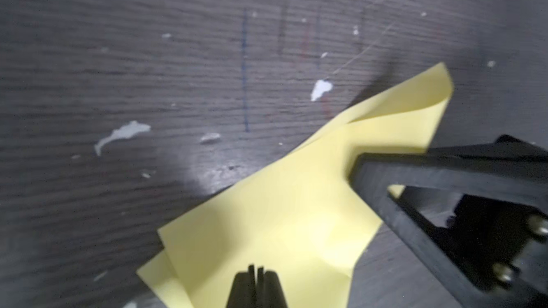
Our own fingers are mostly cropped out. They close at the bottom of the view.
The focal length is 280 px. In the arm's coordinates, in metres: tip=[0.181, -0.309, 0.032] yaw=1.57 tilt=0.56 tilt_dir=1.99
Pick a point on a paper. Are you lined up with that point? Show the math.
Paper: pixel (275, 220)
Going straight down, the gripper lands at: (230, 260)
Error right in the picture ≈ 0.021 m
Error up in the picture ≈ 0.011 m
Picture right, in the arm's axes = (cos(yaw), sin(yaw)) = (cos(1.57), sin(1.57)) = (0.001, 1.000)
Picture up, in the arm's axes = (-sin(yaw), cos(yaw)) = (-1.000, 0.001)
Move = error right × picture right + error up × picture up = 0.021 × (0.001, 1.000) + 0.011 × (-1.000, 0.001) = (-0.011, 0.021) m
New position = tip + move = (0.181, -0.309) + (-0.011, 0.021) = (0.170, -0.288) m
Distance to move = √((-0.011)² + 0.021²) = 0.024 m
Lined up (within 0.02 m)? 0.024 ≥ 0.02, so no
